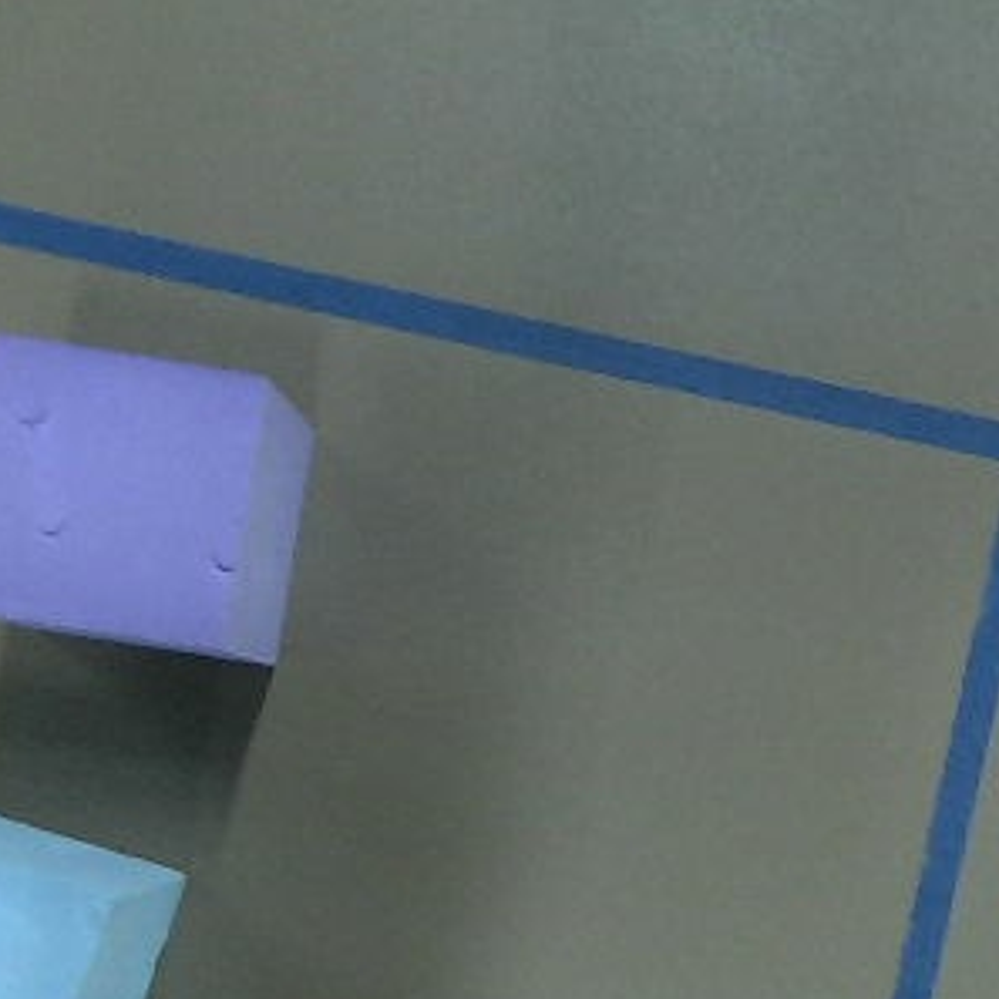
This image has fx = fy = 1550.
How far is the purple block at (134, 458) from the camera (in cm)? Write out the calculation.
Real span ≈ 5.9 cm
Edge pixels: (105, 637), (151, 362)
Span in the image = √((151 − 105)² + (637 − 362)²) = 279 px
Depth = focal length × real span ÷ span in the image = 1550 × 5.9 ÷ 279 = 32.8 cm
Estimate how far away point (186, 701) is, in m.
0.388
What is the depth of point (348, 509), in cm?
39.0
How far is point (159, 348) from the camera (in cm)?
39.0
